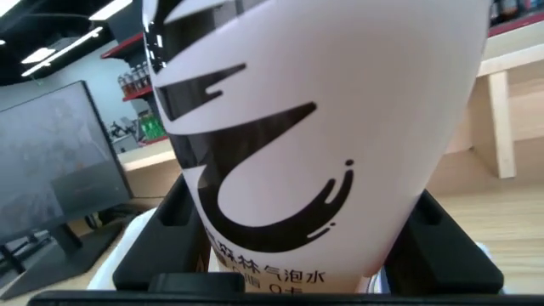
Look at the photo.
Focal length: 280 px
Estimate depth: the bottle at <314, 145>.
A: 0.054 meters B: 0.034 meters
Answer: A
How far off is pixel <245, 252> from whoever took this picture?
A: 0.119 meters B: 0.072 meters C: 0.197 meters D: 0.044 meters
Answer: B
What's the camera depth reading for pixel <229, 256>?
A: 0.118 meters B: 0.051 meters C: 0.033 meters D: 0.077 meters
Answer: D
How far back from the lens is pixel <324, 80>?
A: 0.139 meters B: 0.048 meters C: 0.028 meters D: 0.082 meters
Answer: B
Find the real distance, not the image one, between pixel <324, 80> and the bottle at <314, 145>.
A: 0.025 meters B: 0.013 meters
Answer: B
